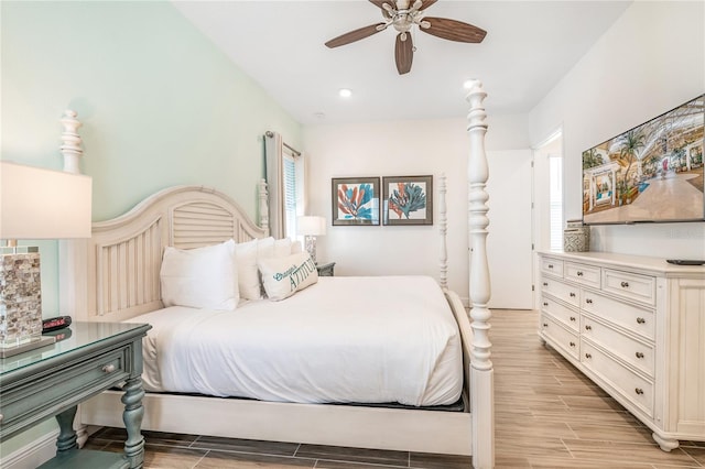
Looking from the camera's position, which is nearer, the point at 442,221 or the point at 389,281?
the point at 389,281

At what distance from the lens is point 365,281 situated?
9.89 ft

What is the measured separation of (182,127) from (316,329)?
190cm

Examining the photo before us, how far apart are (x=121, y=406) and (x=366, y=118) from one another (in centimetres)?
430

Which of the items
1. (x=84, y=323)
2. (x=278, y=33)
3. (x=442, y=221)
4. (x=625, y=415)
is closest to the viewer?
(x=84, y=323)

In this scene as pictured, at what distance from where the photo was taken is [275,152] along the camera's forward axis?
3.79 meters

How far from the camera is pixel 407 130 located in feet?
16.2

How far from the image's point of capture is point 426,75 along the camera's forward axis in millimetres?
3469

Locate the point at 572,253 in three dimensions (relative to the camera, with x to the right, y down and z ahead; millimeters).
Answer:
(1852, 162, 2771)

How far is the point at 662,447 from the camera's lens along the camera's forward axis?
170 cm

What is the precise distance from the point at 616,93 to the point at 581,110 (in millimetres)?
574

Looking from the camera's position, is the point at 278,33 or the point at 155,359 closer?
the point at 155,359

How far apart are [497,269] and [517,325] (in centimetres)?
94

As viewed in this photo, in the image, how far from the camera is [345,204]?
5055mm

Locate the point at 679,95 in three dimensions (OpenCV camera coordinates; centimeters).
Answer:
(204, -87, 205)

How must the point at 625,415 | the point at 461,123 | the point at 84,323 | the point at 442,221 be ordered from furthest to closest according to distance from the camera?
the point at 461,123 → the point at 442,221 → the point at 625,415 → the point at 84,323

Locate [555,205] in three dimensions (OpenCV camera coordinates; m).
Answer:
(3.00, -0.43, 4.85)

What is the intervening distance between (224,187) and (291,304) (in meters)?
1.50

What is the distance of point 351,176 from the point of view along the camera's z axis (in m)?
5.06

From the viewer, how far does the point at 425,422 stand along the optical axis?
4.81ft

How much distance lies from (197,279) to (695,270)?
8.86ft

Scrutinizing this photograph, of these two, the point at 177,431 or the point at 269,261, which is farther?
the point at 269,261

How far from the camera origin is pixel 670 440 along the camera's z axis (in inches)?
66.0
